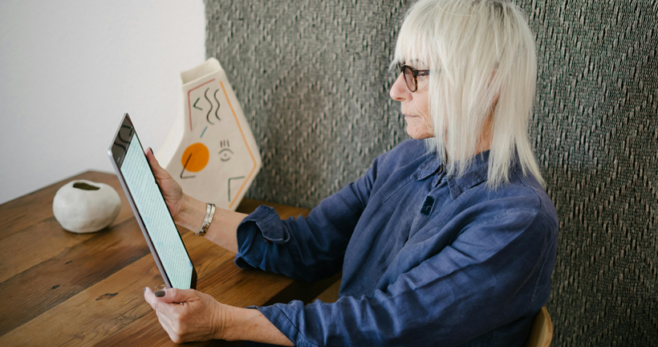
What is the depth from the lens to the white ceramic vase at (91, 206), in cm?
114.9
